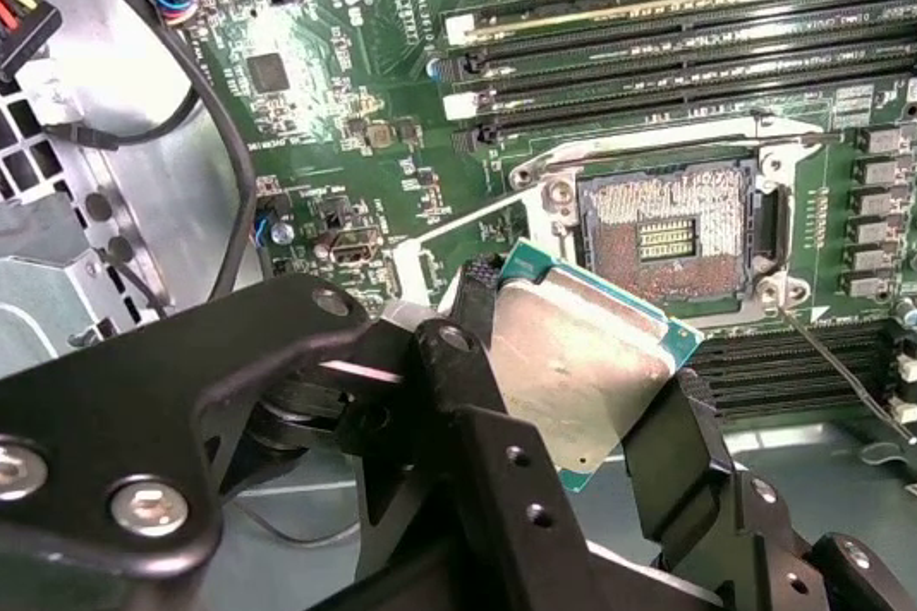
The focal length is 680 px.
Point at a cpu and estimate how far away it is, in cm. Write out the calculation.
Location: (582, 344)
Edges: (497, 298), (639, 414)
Size in the image = sqrt((639 - 497)^2 + (414 - 298)^2) = 183 px
Real size: about 4.1 cm
Depth = focal length * real size / size in the image = 680 * 4.1 / 183 = 15.2 cm
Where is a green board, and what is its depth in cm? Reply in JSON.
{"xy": [327, 96], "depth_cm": 21.6}
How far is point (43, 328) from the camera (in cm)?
17.0
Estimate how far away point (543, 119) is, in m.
0.215
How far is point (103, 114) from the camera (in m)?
0.230
